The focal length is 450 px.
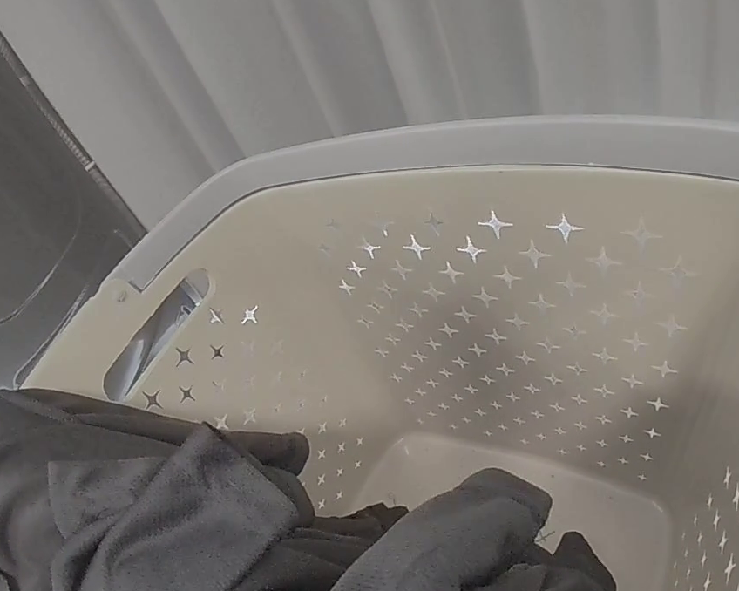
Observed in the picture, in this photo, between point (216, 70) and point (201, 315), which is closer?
point (201, 315)

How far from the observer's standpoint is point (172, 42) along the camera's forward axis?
0.53 m

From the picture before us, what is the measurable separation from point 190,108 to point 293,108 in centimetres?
15.5

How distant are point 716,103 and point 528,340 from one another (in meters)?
0.65

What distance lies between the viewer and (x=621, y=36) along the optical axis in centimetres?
55.4

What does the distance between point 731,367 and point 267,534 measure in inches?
9.44

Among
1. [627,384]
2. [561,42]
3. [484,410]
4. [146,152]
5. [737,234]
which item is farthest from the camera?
[146,152]

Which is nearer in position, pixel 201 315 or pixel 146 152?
pixel 201 315

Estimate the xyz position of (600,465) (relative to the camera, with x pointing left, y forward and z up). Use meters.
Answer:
(-0.211, 0.360, -0.151)

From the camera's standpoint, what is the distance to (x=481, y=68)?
60.1cm

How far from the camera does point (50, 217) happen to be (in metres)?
0.52

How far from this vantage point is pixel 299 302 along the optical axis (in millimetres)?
379

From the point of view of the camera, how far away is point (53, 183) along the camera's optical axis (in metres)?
0.54

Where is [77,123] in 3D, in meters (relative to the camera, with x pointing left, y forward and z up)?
(0.410, 0.582, 0.255)

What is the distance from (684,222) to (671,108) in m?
0.57

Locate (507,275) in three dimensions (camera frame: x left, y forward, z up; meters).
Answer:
(-0.086, 0.277, 0.014)

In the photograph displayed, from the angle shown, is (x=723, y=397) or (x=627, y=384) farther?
(x=627, y=384)

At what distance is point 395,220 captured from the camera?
297mm

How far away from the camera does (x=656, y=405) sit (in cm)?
27.1

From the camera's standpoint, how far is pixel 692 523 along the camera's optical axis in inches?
9.89

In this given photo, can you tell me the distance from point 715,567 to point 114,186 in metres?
0.80

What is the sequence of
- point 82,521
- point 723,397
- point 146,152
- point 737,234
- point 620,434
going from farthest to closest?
1. point 146,152
2. point 620,434
3. point 723,397
4. point 737,234
5. point 82,521

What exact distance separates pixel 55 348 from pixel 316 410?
235mm
